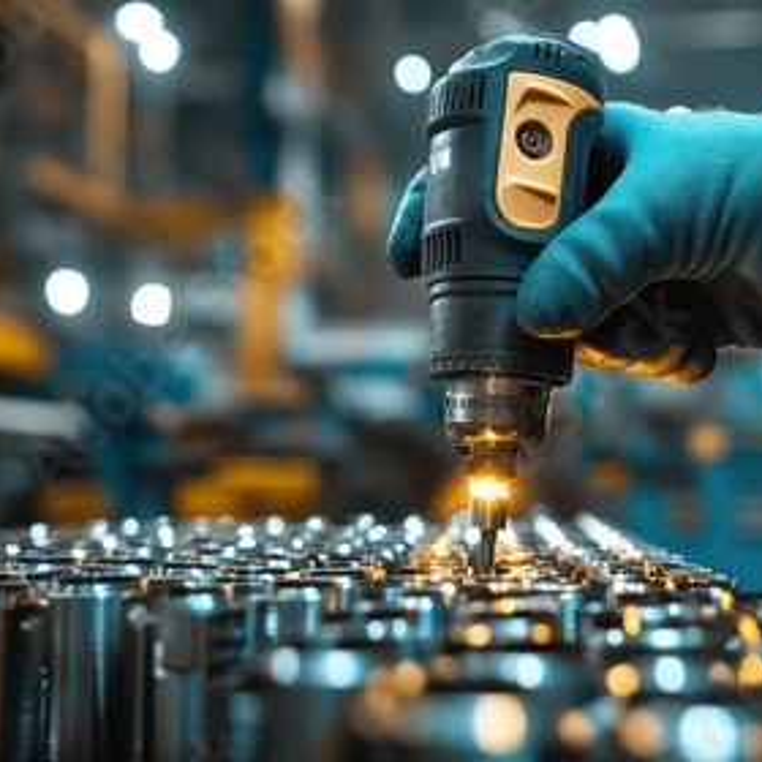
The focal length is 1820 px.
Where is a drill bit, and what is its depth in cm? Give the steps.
Location: (488, 518)
Edges: (483, 575), (491, 474)
Size in the image = √((491 - 483)² + (575 - 474)²) = 101 px
Physical size ≈ 4.5 cm
Distance from the camera = focal length · physical size / size in the image = 1820 · 4.5 / 101 = 81.1 cm
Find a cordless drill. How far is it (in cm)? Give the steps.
Location: (491, 249)
Edges: (474, 570), (518, 36)
Size in the image = √((518 - 474)² + (570 - 36)²) = 536 px
Physical size ≈ 22.8 cm
Distance from the camera = focal length · physical size / size in the image = 1820 · 22.8 / 536 = 77.4 cm
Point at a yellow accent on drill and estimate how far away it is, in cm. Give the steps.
Location: (537, 172)
Edges: (523, 229), (545, 77)
Size in the image = √((545 - 523)² + (229 - 77)²) = 154 px
Physical size ≈ 6.5 cm
Distance from the camera = focal length · physical size / size in the image = 1820 · 6.5 / 154 = 76.8 cm
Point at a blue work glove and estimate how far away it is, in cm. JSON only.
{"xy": [708, 243], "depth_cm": 80.6}
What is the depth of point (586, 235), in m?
0.76
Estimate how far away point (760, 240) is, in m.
0.81
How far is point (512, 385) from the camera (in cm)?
78.1
